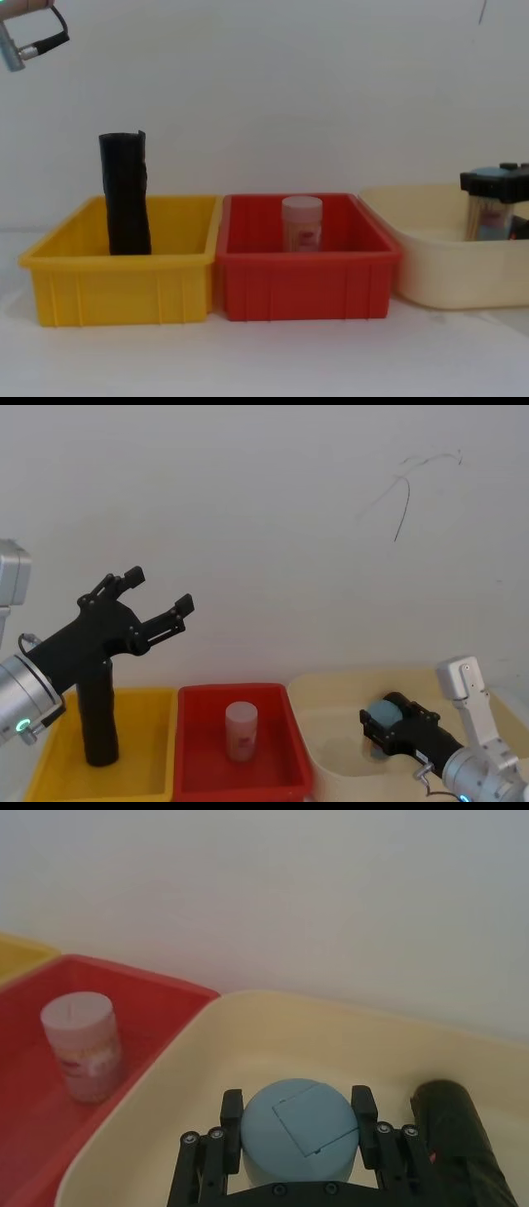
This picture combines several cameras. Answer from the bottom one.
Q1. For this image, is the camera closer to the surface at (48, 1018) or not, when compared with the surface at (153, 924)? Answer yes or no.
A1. Yes.

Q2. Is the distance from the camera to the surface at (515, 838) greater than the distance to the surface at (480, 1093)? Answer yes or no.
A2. No.

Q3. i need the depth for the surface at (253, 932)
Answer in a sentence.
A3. It's roughly 40.1 cm from the lens.

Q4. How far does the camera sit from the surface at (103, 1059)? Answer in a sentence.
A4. The camera is 30.4 cm from the surface at (103, 1059).

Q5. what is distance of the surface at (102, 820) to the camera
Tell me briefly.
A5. Estimated at 39.4 cm.

